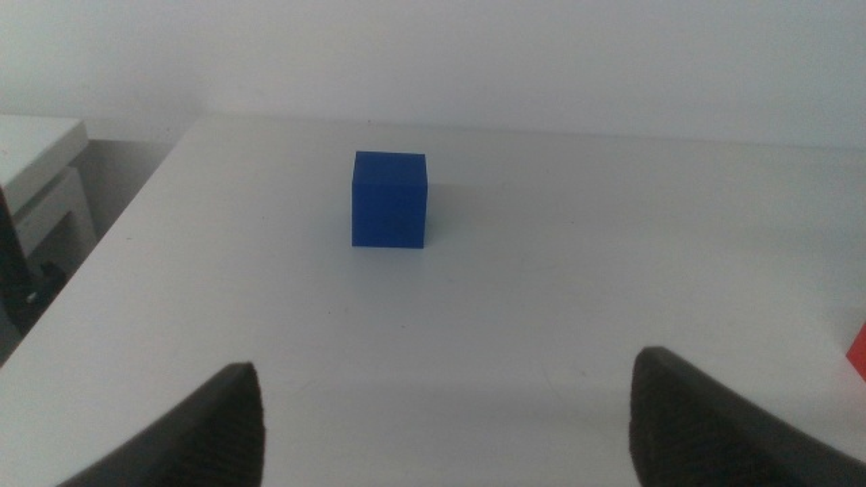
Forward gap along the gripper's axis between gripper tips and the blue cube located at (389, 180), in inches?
11.8
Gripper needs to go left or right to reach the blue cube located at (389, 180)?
left
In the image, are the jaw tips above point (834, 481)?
yes
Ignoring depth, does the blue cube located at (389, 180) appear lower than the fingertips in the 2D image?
no
